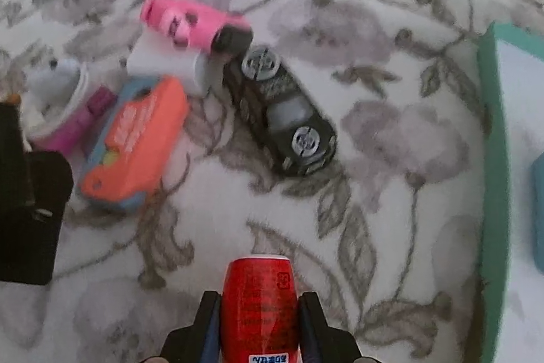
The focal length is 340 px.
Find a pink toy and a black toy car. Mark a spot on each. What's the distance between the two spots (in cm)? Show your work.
Pink toy: at (192, 23), depth ≈ 13.8 cm
Black toy car: at (297, 139), depth ≈ 14.4 cm
Difference in the image plane ≈ 7.2 cm
Depth difference = 14.4 - 13.8 = 0.6 cm
Straight-line distance = √(difference in the image plane² + depth difference²) = √(7.2² + 0.6²) = 7.2 cm
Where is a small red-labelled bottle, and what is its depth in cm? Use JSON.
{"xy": [260, 307], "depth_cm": 10.6}
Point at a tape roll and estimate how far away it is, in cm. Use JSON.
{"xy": [155, 56], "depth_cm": 15.8}
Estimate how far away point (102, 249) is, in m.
0.153
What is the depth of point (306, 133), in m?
0.144
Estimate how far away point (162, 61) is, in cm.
15.7
